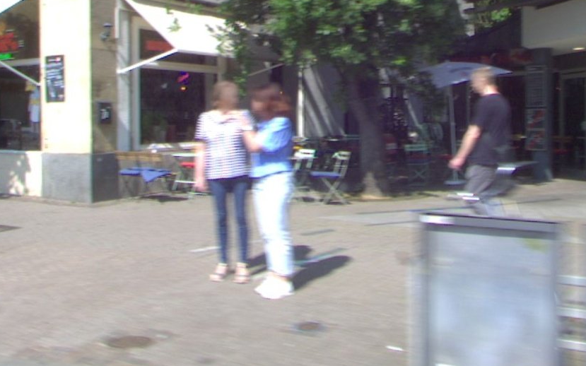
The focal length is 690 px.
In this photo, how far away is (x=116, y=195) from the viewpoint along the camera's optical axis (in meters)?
11.7

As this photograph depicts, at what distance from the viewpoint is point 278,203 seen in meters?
5.48

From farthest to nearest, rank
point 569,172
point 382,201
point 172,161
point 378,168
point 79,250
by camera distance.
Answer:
point 569,172 → point 172,161 → point 378,168 → point 382,201 → point 79,250

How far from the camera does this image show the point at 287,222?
5.58 m

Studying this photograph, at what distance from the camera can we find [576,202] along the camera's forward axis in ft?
35.1

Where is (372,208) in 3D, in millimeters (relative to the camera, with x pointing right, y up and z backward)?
(1176, -352, -10210)

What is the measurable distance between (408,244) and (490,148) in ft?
4.74

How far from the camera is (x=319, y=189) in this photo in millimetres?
13046

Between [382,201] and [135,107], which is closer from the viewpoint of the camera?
[382,201]

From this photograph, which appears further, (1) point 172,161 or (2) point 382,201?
(1) point 172,161

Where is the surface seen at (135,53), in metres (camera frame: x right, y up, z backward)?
(-2.71, 2.16, -11.94)

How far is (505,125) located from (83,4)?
745 cm

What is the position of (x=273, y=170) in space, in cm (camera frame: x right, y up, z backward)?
(-14, 10, -547)

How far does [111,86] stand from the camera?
11524 mm

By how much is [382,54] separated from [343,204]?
2.41 metres

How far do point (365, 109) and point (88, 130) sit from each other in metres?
4.56

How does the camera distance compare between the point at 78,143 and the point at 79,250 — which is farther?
the point at 78,143

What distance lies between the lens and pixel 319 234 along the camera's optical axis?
26.4 ft

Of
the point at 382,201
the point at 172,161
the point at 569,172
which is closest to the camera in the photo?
the point at 382,201

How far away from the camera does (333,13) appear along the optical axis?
9.73 m

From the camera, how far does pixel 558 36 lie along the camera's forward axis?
12.2 metres

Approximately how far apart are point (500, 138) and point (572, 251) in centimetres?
136

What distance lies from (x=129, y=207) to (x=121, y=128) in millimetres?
1741
